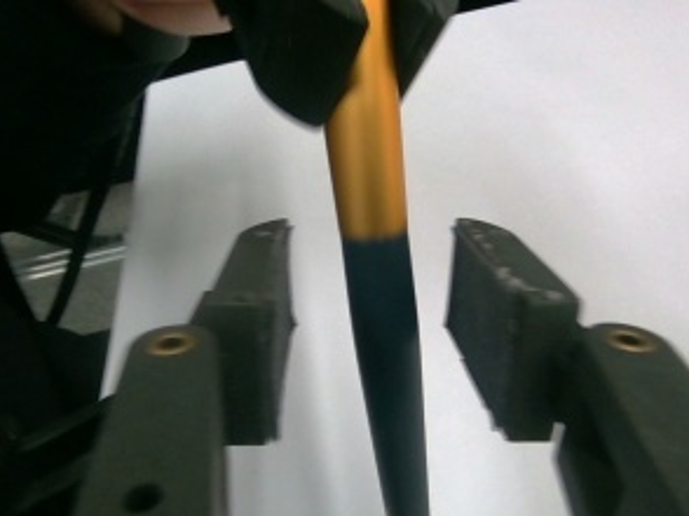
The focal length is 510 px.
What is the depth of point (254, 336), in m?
0.08
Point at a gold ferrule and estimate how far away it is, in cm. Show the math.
Position in the image: (364, 125)
Edge pixels: (330, 123), (400, 118)
Size in pixels = √((400 - 330)² + (123 - 118)²) = 70 px
Real size ≈ 1.2 cm
Depth = focal length · real size / size in pixels = 510 · 1.2 / 70 = 8.7 cm
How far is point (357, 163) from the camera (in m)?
0.09
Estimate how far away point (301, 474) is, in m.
0.19
